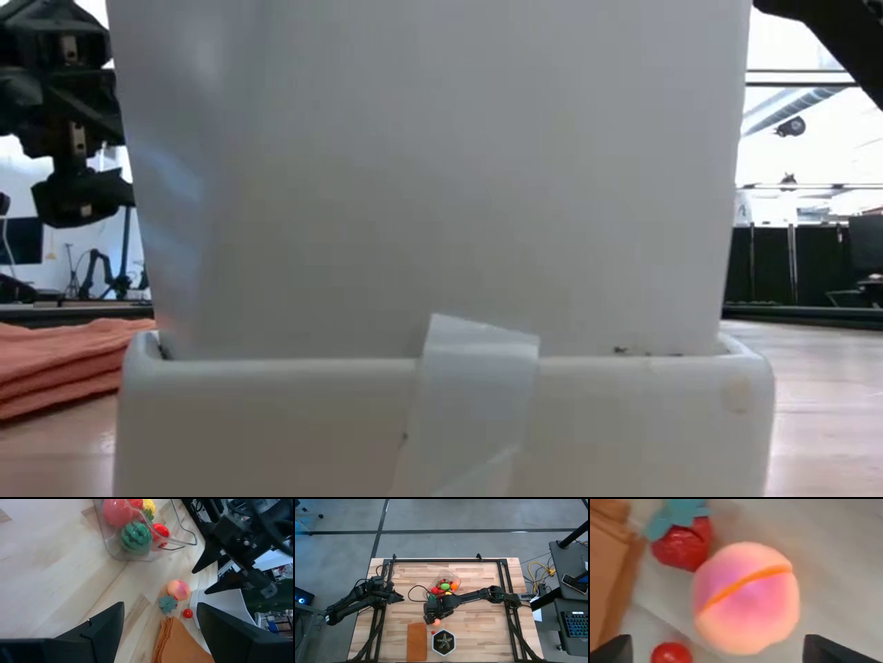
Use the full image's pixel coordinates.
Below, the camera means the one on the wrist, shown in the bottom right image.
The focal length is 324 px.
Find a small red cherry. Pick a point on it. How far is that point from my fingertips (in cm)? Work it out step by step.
Where the fingertips would meet: at (728, 648), depth: about 10.9 cm
Small red cherry: at (670, 660), depth: about 19.4 cm
Forward = object depth - fingertip depth = 19.4 - 10.9 = 8.5 cm
Right of the fingertips: about -2.6 cm
Down from the fingertips: about 2.2 cm
Straight-line distance = sqrt(forward^2 + right^2 + down^2) = sqrt(8.5^2 + (-2.6)^2 + 2.2^2) = 9.2 cm
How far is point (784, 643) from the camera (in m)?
0.183
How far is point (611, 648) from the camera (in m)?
0.093
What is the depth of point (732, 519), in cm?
17.0
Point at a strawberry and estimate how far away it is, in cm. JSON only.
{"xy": [680, 539], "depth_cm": 15.2}
